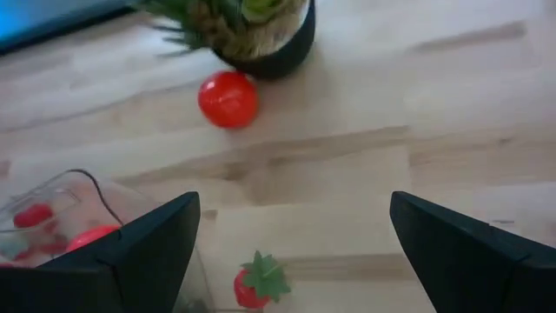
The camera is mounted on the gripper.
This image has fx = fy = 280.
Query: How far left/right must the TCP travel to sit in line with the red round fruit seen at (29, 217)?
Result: 28.5 cm left
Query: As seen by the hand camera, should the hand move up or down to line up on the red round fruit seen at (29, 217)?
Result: down
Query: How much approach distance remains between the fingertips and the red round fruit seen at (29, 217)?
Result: 17.0 cm
